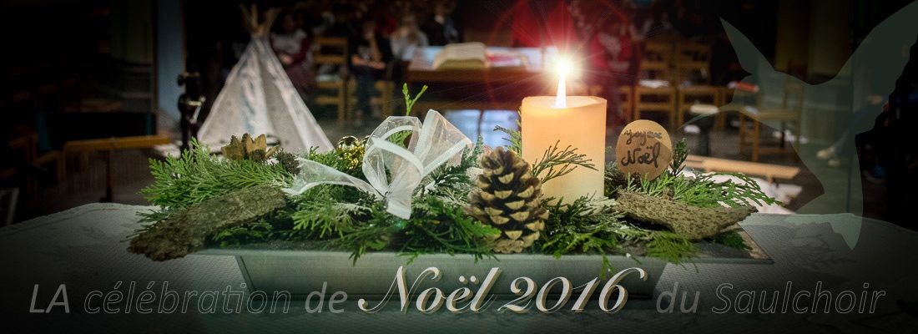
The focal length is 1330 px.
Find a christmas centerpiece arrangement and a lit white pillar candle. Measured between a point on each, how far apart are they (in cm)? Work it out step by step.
Christmas centerpiece arrangement: at (441, 198), depth ≈ 116.7 cm
Lit white pillar candle: at (565, 133), depth ≈ 112.6 cm
Difference in the image plane ≈ 11.9 cm
Depth difference = 116.7 - 112.6 = 4.1 cm
Straight-line distance = sqrt(difference in the image plane^2 + depth difference^2) = sqrt(11.9^2 + 4.1^2) = 12.6 cm
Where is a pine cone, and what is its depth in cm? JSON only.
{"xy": [507, 200], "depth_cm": 106.5}
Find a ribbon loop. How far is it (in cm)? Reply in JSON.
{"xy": [393, 160], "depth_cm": 115.4}
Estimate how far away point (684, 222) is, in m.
1.109
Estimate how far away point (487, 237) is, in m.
1.071
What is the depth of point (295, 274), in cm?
111.0
